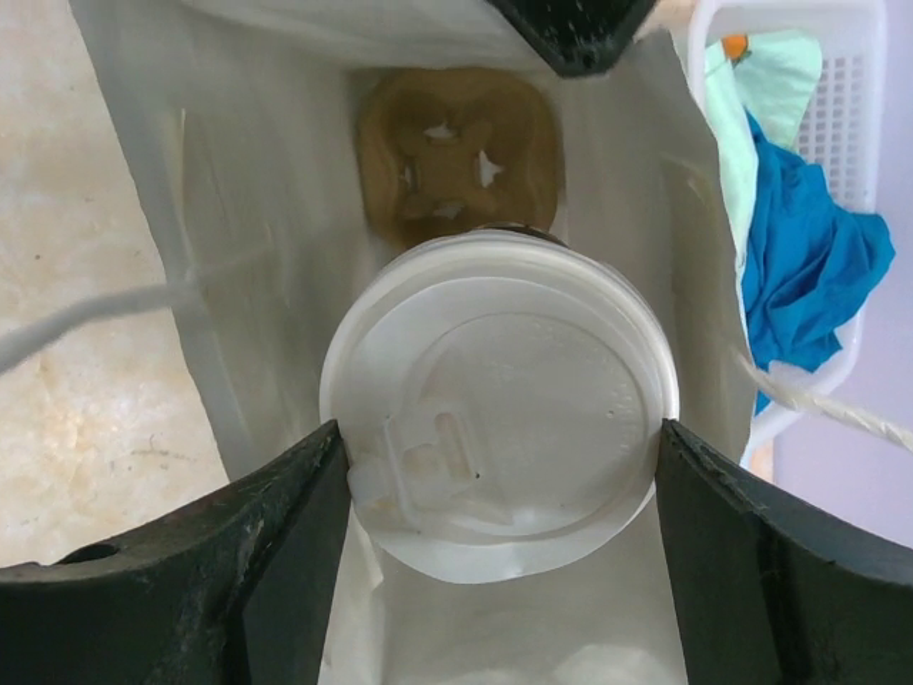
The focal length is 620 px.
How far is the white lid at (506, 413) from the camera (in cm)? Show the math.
Actual span ≈ 8.2 cm
Opposite edges: (444, 238), (560, 565)
Apparent span = √((560 - 444)² + (565 - 238)²) = 347 px
Distance = focal length · actual span / apparent span = 620 · 8.2 / 347 = 14.7 cm
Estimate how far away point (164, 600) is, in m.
0.065
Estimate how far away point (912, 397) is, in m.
0.622
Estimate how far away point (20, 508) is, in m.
0.295
